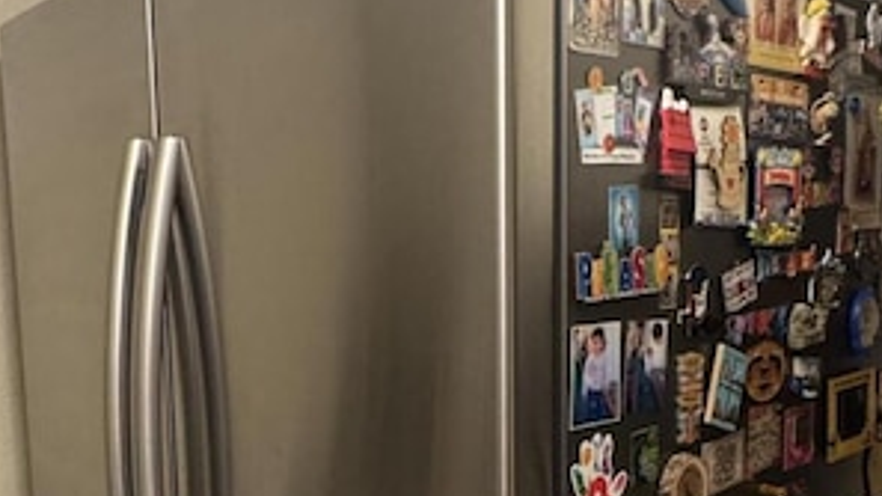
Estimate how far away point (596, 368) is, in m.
0.907
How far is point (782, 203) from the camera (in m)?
1.099
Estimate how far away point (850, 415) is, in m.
1.272
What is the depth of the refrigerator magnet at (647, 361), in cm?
96.2
